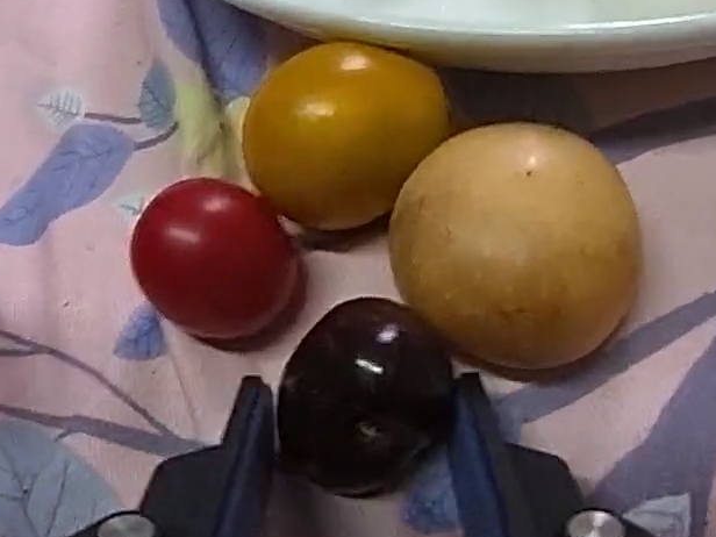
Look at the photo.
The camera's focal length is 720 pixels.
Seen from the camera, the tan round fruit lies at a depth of 11 centimeters.
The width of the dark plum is 3 centimeters.
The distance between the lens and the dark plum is 11 centimeters.
